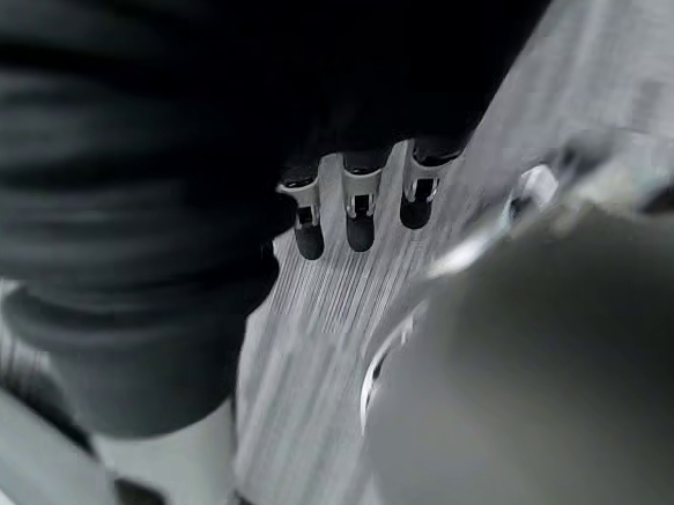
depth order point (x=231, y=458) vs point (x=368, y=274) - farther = point (x=368, y=274)
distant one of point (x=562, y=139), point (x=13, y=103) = point (x=562, y=139)
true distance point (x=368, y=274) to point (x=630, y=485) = 552 millimetres
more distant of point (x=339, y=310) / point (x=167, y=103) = point (x=339, y=310)
